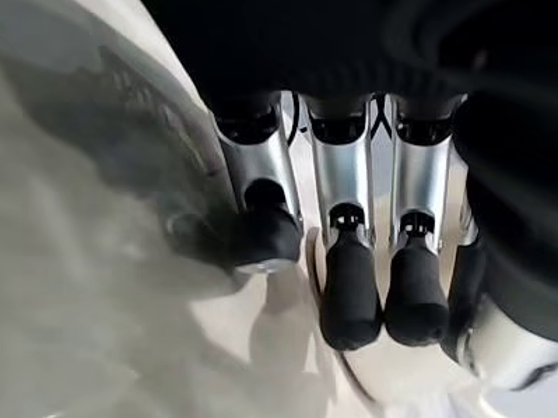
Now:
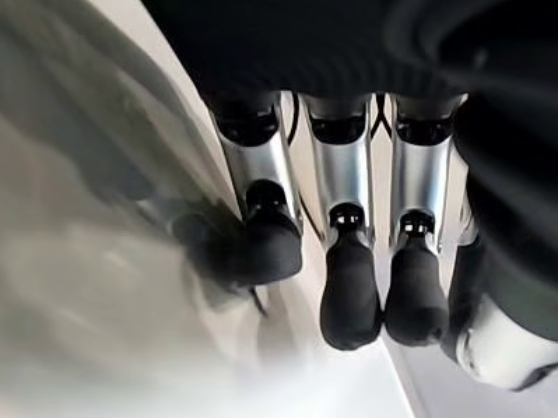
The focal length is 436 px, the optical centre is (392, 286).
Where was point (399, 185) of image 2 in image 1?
on the gripper
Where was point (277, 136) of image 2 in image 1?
on the gripper
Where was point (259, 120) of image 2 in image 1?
on the gripper
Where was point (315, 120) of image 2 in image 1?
on the gripper
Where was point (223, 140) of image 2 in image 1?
on the gripper
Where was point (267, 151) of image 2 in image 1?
on the gripper
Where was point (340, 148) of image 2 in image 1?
on the gripper
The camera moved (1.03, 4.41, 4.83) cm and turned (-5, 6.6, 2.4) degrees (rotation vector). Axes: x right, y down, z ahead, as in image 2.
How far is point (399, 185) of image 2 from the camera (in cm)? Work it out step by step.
Same point in image 1: it moves with the camera, so can't triangulate
Estimated depth ≈ 13.7 cm
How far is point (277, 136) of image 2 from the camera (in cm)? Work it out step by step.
Same point in image 1: it moves with the camera, so can't triangulate
Estimated depth ≈ 12.0 cm
